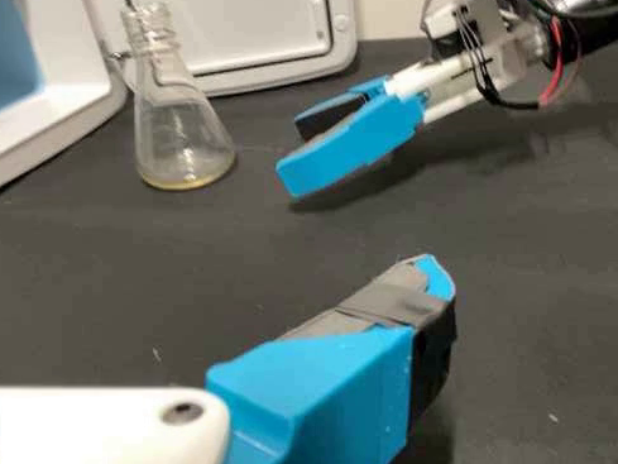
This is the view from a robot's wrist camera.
| the flask @ (175,114) camera range | 0.448 meters |
| distant one of the surface at (564,181), the surface at (66,328) | the surface at (564,181) |
